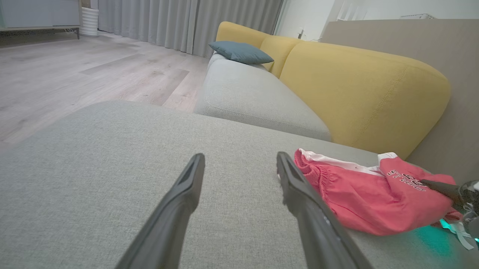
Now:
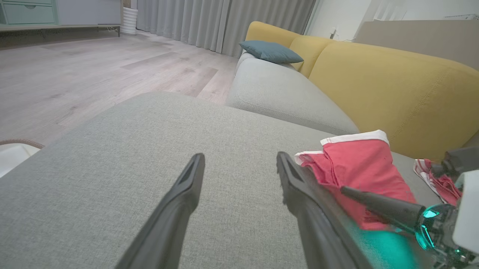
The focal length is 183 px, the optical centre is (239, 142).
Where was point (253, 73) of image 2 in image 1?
[222, 75]
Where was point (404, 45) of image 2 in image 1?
[366, 44]
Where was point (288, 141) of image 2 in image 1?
[255, 150]
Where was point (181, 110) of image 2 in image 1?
[134, 123]
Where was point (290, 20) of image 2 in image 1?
[260, 20]
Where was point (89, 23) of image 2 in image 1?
[43, 25]
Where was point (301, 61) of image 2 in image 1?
[272, 61]
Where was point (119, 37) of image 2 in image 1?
[78, 39]
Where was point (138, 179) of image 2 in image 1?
[69, 217]
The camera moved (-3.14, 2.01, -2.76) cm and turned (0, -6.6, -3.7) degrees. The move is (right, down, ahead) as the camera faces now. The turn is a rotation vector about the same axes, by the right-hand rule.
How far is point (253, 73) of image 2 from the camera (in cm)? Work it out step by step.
Same point in image 1: (222, 75)
Lens distortion: small
With the camera's turn undone = (222, 75) rotated by (0, 6.6, 3.7) degrees = (247, 75)
Parallax in x = 247 - 253 = -6 px, too small to triangulate
Depth by eye ≈ 100.0 cm
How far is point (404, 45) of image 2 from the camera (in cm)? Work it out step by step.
Same point in image 1: (366, 44)
Lens distortion: too large to triangulate
Depth by eye ≈ 106.6 cm
